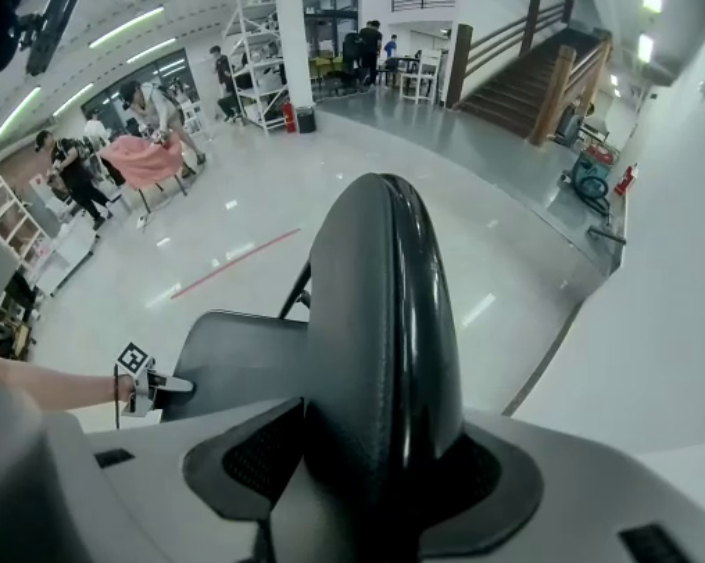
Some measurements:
Which one is deeper in the image, the spot at pixel (497,240) or the spot at pixel (219,186)?
spot at pixel (219,186)
Check if the spot at pixel (519,406) is closer to camera than the spot at pixel (464,250).
yes
Depth reading at the spot at pixel (219,214), in centimetres? Just the number.
153
